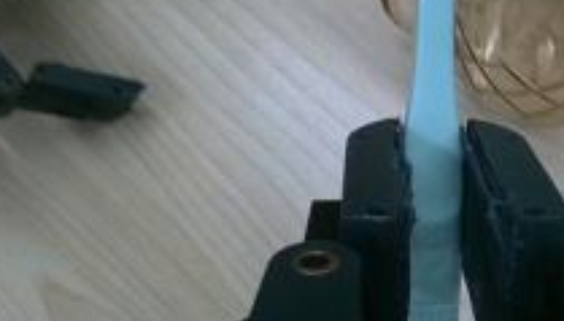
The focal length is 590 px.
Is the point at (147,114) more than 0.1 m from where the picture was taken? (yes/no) yes
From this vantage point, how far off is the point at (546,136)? about 0.21 m
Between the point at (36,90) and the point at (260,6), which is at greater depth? the point at (260,6)
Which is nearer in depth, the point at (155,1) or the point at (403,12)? the point at (403,12)
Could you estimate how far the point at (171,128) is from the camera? about 0.25 m
